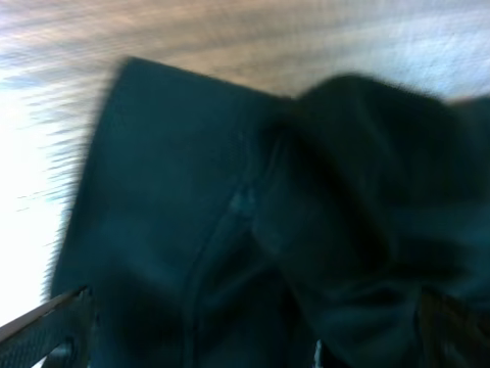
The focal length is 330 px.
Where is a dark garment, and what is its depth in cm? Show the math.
Position in the image: (275, 213)
Opposite edges: (318, 87), (318, 337)
Apparent size = 337 - 87 = 250 px
True size ~ 12.3 cm
Distance from the camera = focal length * true size / apparent size = 330 * 12.3 / 250 = 16.2 cm
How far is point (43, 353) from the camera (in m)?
0.07
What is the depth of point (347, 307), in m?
0.17
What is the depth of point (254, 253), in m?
0.16
